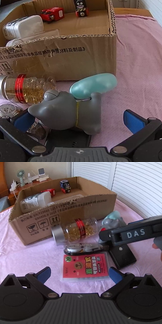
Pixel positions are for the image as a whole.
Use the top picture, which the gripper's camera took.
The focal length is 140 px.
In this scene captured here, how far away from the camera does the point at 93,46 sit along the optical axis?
0.482 feet

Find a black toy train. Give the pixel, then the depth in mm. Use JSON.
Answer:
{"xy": [81, 6], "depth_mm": 289}

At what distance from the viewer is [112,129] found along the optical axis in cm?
15.3

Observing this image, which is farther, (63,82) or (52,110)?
(63,82)

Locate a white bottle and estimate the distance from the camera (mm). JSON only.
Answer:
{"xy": [24, 27], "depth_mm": 234}

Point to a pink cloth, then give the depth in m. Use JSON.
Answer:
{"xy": [149, 66], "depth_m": 0.203}

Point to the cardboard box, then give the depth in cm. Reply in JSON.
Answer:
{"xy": [77, 54], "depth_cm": 15.8}

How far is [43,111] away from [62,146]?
0.06 meters

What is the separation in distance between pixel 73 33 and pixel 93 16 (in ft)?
0.28

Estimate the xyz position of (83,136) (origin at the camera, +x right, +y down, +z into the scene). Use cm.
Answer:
(0.3, 6.2, 14.6)

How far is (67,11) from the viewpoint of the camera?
13.51 inches

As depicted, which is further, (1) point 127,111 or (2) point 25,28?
(2) point 25,28

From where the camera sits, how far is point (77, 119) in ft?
0.41

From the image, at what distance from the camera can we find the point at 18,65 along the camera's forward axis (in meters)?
0.18

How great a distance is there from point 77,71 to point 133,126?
0.335ft

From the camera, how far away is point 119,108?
16.9cm

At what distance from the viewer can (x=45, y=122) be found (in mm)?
114

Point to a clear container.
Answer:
(33, 38)

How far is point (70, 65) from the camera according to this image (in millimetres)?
173

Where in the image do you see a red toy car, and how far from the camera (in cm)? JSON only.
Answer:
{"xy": [52, 14], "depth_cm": 30.5}

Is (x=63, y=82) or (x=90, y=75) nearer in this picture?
(x=90, y=75)

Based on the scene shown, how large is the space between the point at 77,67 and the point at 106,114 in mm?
70

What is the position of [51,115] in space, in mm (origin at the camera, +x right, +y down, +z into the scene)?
(-25, 29, 111)
